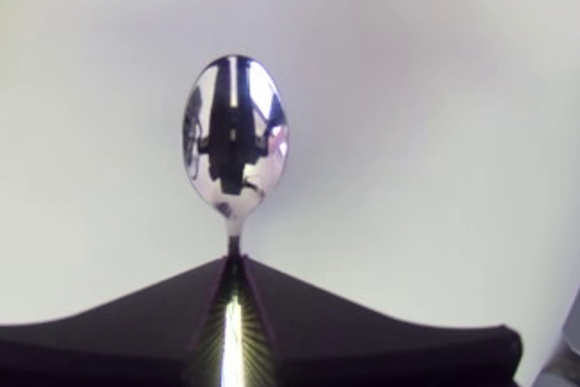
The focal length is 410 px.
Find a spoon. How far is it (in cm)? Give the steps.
Location: (232, 111)
Edge pixels: (184, 156), (286, 156)
Size in the image = 286 - 184 = 102 px
Real size: about 2.7 cm
Depth = focal length * real size / size in the image = 410 * 2.7 / 102 = 10.9 cm
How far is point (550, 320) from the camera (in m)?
0.129
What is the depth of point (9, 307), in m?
0.143
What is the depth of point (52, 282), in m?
0.142
